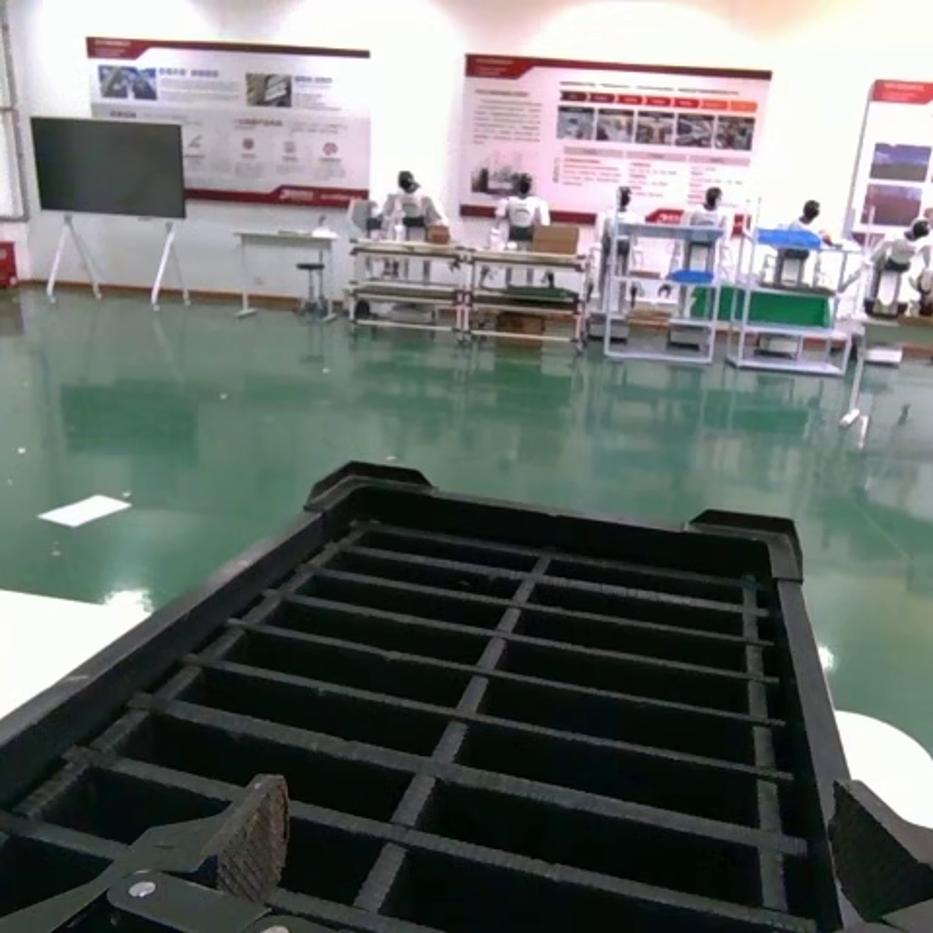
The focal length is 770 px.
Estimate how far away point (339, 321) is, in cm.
673.8
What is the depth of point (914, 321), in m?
4.33
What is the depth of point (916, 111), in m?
5.74
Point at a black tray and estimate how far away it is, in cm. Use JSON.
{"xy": [537, 720], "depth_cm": 39.0}
